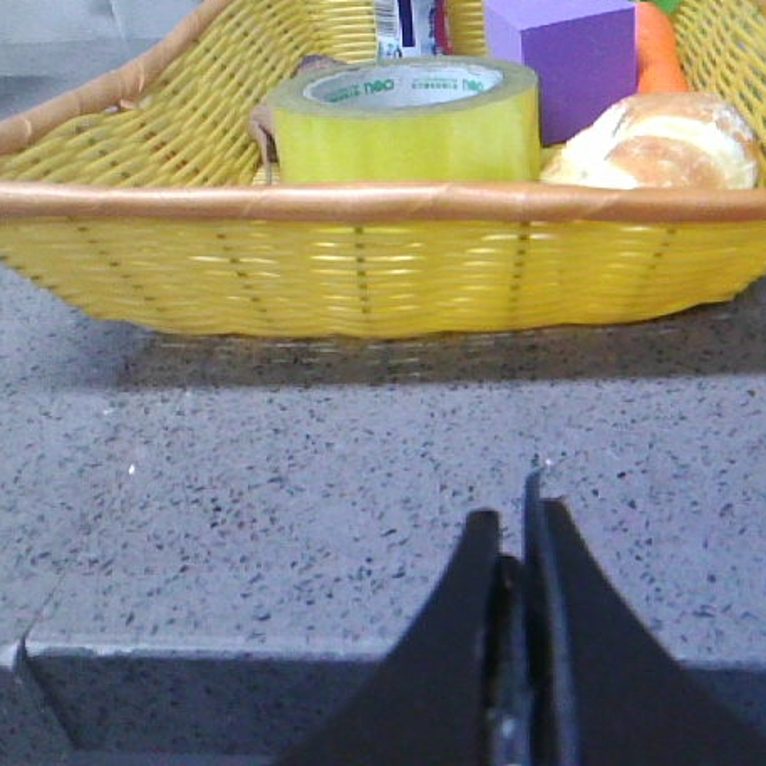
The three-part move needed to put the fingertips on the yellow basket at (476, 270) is 0.5 inches left, 0.1 inches up and 5.8 inches forward.
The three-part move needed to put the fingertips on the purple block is 0.8 inches right, 2.5 inches up and 12.7 inches forward.
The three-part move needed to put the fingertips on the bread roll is 2.0 inches right, 1.4 inches up and 7.7 inches forward.
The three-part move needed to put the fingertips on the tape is 1.5 inches left, 1.6 inches up and 8.2 inches forward.
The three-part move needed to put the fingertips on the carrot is 3.0 inches right, 2.7 inches up and 14.6 inches forward.
